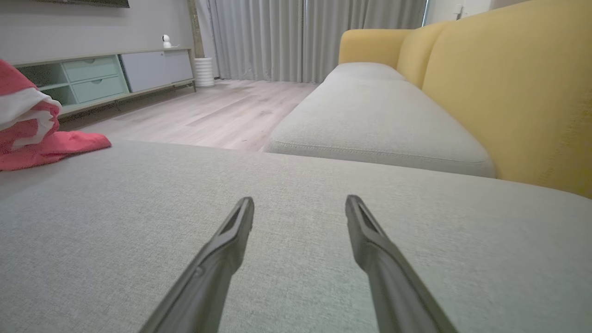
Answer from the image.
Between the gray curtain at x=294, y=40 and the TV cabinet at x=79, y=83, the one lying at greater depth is the gray curtain.
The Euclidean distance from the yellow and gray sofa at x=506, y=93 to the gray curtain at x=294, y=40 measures 3444 mm.
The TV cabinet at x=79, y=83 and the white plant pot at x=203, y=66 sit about 1656 mm from each other.
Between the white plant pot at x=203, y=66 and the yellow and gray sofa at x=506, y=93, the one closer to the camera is the yellow and gray sofa.
